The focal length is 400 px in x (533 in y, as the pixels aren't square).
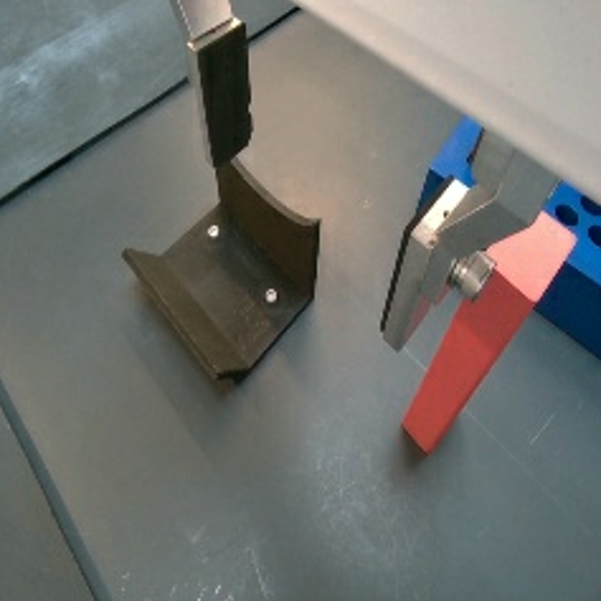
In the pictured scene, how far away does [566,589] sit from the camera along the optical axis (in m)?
0.256

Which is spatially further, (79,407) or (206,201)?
(206,201)

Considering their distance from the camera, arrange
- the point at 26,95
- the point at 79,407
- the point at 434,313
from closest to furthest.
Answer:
the point at 79,407 → the point at 434,313 → the point at 26,95

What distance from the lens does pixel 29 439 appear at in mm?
283

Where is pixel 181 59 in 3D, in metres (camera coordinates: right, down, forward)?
(-0.141, -0.214, 0.461)

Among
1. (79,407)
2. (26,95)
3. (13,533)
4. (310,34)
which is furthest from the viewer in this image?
(310,34)

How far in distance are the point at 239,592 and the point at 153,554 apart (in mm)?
60

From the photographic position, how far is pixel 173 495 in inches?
10.65

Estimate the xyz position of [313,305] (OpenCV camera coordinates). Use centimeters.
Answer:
(1.1, 0.3, 34.1)

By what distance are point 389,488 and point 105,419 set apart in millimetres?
212

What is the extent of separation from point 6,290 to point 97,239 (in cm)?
8.2

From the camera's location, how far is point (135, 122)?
0.437 metres

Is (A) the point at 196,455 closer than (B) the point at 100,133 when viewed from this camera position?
Yes

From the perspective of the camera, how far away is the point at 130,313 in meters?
0.332

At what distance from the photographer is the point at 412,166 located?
0.419 metres

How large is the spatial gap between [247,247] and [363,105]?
0.682ft

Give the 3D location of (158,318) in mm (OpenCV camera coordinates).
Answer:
(-120, 11, 330)

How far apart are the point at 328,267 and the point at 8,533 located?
0.885 feet

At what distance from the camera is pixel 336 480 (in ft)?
0.917

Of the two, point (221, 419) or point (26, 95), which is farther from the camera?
point (26, 95)

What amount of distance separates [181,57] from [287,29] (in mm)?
150

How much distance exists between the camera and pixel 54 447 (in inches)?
11.06

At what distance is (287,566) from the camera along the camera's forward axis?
0.837 ft
